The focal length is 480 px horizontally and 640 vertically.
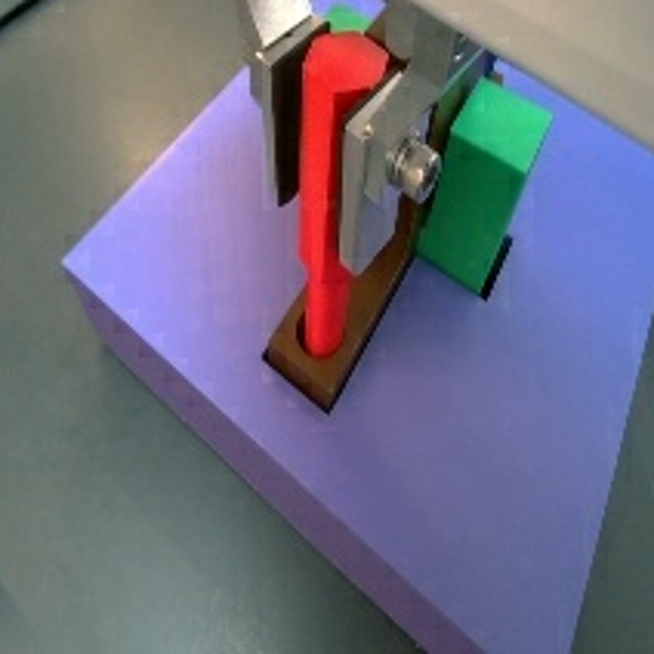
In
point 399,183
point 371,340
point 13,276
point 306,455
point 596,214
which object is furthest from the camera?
point 13,276

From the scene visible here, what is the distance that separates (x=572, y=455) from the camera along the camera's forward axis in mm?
190

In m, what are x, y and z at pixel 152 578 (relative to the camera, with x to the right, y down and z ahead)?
(-0.078, 0.084, 0.212)

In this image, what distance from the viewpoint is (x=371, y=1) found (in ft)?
1.021

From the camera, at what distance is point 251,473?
214 millimetres

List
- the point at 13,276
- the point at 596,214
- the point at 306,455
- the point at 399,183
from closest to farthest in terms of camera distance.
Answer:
the point at 399,183
the point at 306,455
the point at 596,214
the point at 13,276

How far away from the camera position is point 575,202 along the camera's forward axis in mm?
245

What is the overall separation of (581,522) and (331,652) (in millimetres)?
106

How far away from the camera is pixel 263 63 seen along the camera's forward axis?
12.8 centimetres

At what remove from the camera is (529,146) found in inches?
7.02

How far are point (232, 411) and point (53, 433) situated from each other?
0.368ft

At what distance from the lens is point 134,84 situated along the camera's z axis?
34.7 cm

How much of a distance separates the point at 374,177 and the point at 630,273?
0.553 ft

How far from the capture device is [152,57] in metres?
0.361

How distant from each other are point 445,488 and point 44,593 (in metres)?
0.175

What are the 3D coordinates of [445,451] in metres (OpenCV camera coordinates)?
(0.045, 0.036, 0.187)

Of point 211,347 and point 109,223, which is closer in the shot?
point 211,347

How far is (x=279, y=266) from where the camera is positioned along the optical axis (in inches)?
8.61

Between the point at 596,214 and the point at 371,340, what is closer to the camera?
the point at 371,340

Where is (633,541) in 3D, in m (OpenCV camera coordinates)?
(0.143, 0.075, 0.232)

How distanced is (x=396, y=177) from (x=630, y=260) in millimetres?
170

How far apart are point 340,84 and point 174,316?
11.6 centimetres
